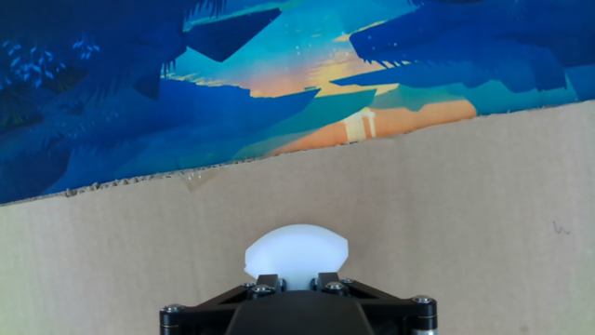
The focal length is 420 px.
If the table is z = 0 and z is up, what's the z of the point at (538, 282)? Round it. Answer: 0 centimetres
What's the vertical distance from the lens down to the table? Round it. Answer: 29 centimetres
